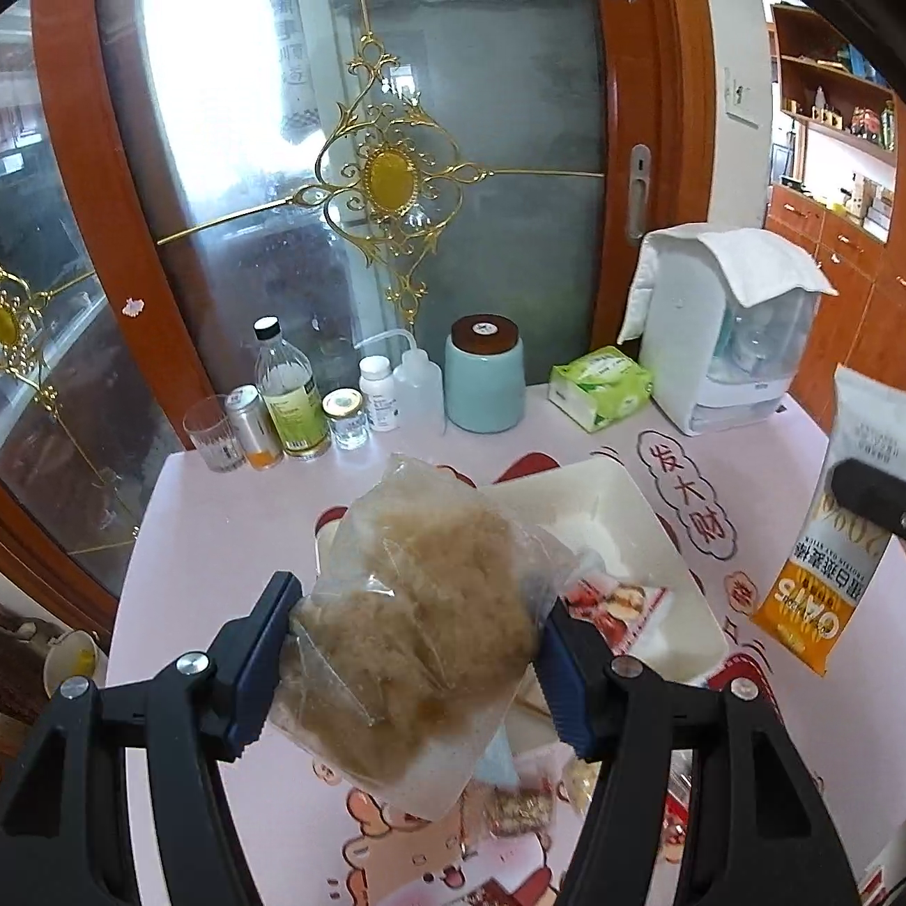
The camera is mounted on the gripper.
In a top-to-bottom list of what's in the photo, would the green tissue pack at pixel (x=600, y=387) be placed after the red-printed snack pack at pixel (x=616, y=607)? Return JSON.
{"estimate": "no"}
A time-of-flight sensor at the camera times light round trips. Which gives the longer round trip: the teal canister or the red-printed snack pack at pixel (x=616, y=607)? Return JSON.
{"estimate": "the teal canister"}
Suppose one were moved onto the camera's line of sight to the other, both keeping their distances. Which of the teal canister or the red-printed snack pack at pixel (x=616, y=607) would do the blocking? Return JSON.
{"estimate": "the red-printed snack pack"}
Would the left arm have the shorter reach to the white cloth-covered cabinet at pixel (x=731, y=328), if arms stood at the photo's left and right edges? Return JSON.
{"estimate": "no"}
